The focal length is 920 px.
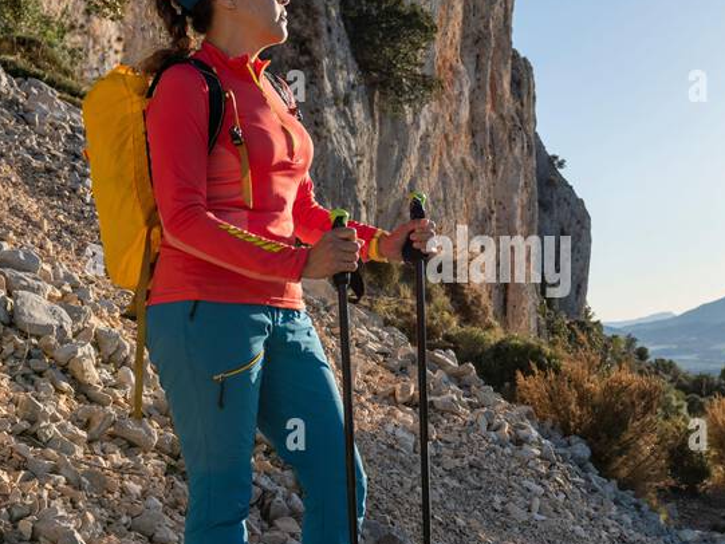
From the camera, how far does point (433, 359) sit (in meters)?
10.7

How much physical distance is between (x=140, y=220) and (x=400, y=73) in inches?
844

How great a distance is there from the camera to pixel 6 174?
8239mm

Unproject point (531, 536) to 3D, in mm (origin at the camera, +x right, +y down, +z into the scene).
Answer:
(1370, 2144, 7211)

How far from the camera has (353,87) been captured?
2224 centimetres

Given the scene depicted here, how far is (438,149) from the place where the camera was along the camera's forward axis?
2842cm

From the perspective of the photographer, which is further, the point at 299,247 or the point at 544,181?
the point at 544,181

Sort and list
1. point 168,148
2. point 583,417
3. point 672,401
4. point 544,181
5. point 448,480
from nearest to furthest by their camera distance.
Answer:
point 168,148, point 448,480, point 583,417, point 672,401, point 544,181

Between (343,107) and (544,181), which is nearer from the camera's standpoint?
(343,107)

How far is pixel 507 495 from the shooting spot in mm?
7876

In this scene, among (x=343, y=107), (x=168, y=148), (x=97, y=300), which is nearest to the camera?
(x=168, y=148)

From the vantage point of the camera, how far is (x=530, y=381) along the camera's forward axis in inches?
425

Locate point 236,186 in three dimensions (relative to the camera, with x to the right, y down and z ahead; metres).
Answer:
(-0.38, -0.26, 3.01)

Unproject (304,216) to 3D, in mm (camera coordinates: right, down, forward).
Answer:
(-205, -208, 3615)

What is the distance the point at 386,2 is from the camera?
23664 mm

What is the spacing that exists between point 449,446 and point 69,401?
409 cm

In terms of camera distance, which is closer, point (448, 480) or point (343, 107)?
point (448, 480)

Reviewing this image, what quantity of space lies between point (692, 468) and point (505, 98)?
26.9 m

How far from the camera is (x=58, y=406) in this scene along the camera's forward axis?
5.06 m

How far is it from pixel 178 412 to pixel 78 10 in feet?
59.9

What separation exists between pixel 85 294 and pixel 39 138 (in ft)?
11.7

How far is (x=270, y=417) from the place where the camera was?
315 centimetres

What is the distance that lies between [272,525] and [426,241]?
107 inches
